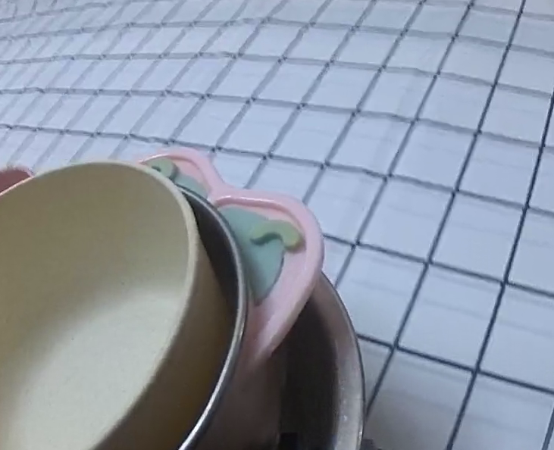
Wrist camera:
Of the cream bowl at (51,332) and the spot at pixel (459,2), the one sitting further away is the spot at pixel (459,2).
The spot at pixel (522,55) lies at roughly 34 cm from the camera.
In the depth comparison of the spot at pixel (383,310) and the spot at pixel (96,367), the closer one is the spot at pixel (96,367).
Measured from the camera, the farther of the spot at pixel (67,143) and the spot at pixel (18,264) is the spot at pixel (67,143).
The distance between the lens and the spot at pixel (142,259) is 17 cm.
